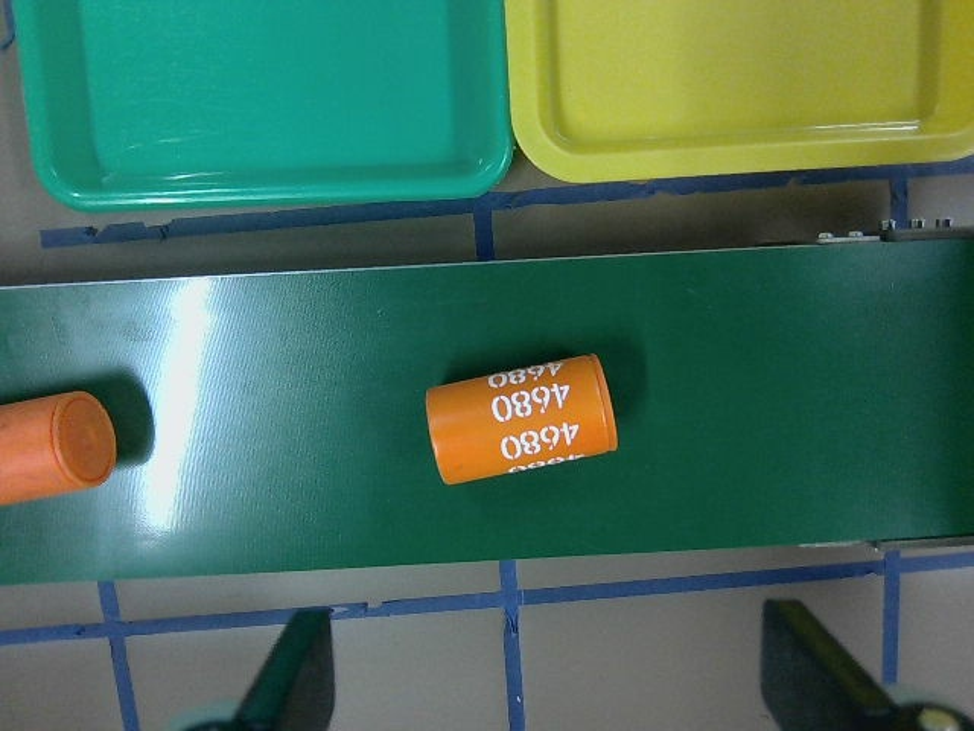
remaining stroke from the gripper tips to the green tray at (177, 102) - 242 millimeters
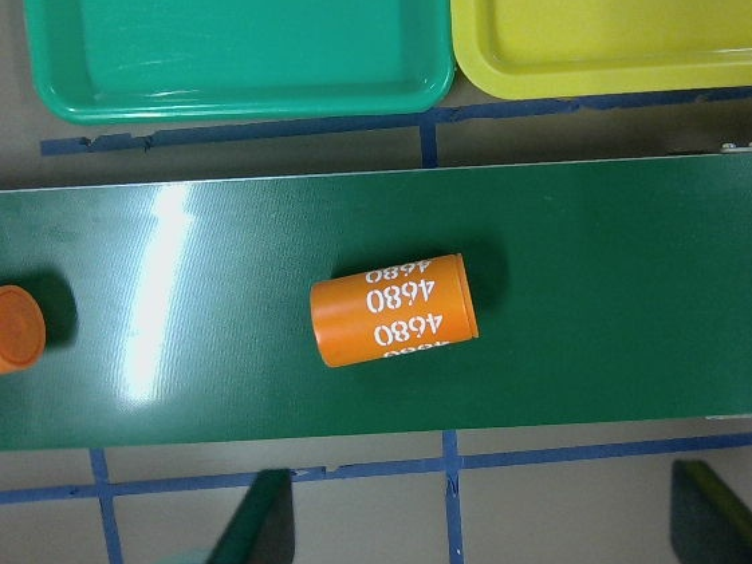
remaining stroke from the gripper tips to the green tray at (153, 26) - 244 millimeters
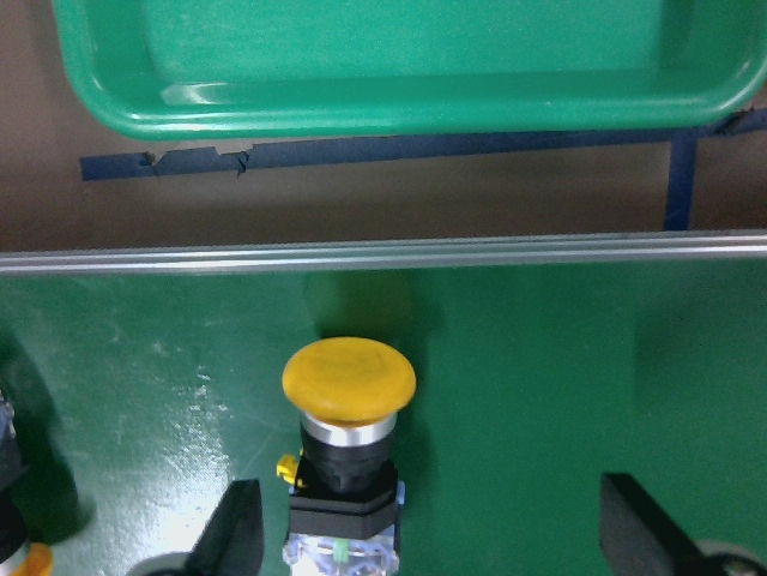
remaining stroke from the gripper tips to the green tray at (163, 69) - 72 millimeters
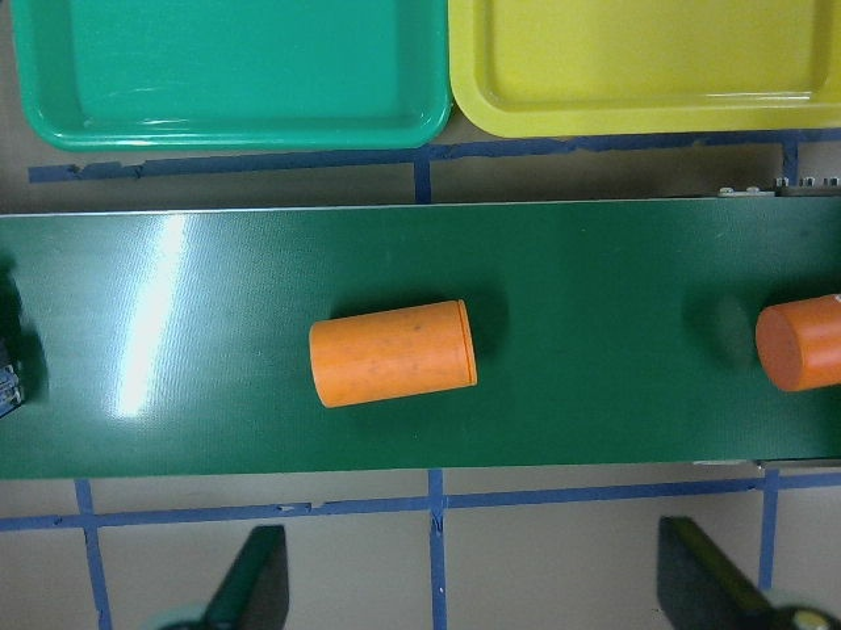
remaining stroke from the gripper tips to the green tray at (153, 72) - 231 millimeters
